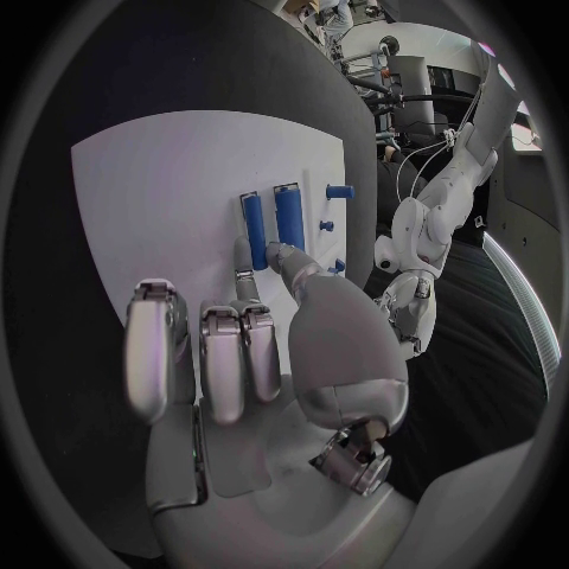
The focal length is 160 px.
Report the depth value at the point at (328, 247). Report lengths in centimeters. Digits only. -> 27.1
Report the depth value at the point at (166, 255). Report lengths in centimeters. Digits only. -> 9.5
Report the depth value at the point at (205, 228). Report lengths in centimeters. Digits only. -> 11.4
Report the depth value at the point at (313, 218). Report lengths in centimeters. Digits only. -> 21.3
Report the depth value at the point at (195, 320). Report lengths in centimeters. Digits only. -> 12.0
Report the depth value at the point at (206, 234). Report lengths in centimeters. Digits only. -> 11.6
